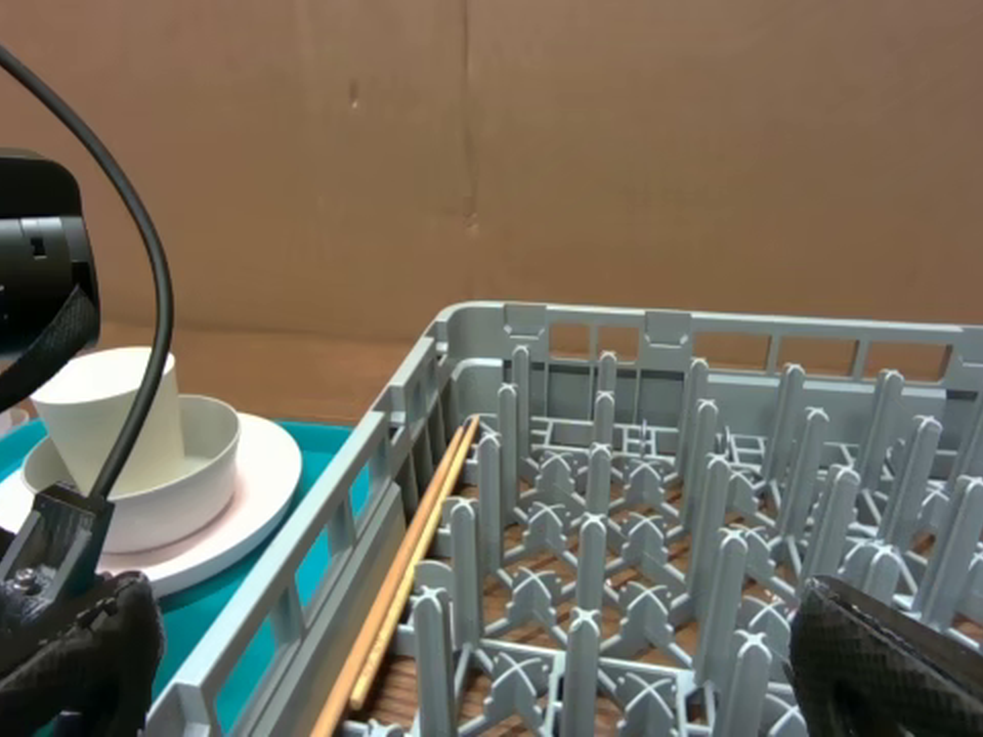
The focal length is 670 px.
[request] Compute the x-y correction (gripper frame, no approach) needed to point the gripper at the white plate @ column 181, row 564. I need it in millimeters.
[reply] 157 millimeters to the left, 171 millimeters down
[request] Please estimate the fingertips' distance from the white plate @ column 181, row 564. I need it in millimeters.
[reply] 309 millimeters
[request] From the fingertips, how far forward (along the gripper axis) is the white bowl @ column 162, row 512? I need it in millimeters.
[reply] 221 millimeters
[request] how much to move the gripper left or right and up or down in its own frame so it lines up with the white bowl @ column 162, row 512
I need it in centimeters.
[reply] 17.1 centimeters to the left, 15.1 centimeters down
